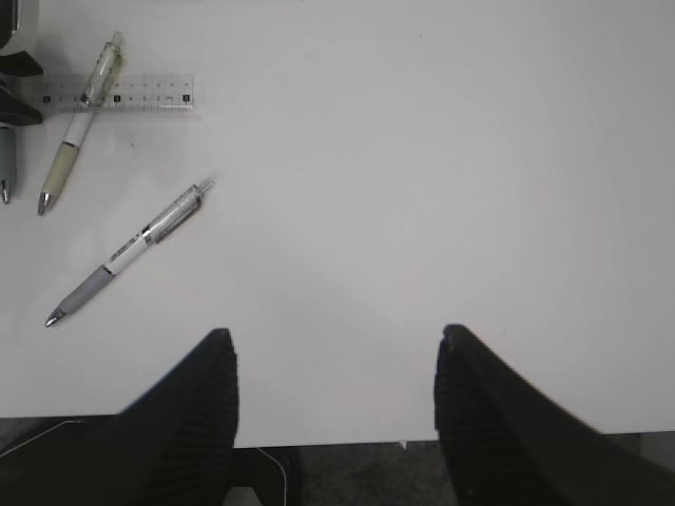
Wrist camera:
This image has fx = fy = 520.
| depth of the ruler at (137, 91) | 40 centimeters |
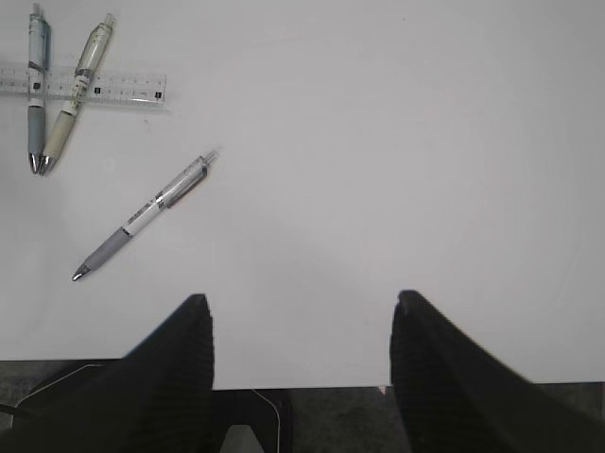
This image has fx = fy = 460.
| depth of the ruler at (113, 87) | 39 centimeters |
